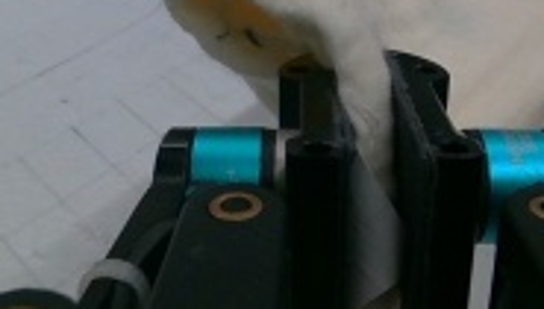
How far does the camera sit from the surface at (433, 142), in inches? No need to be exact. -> 3 in
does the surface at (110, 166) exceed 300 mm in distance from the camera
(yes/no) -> no
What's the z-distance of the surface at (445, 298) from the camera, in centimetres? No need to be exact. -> 8 cm
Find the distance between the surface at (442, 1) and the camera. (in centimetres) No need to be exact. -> 16 cm
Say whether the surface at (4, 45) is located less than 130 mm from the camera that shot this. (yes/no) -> no
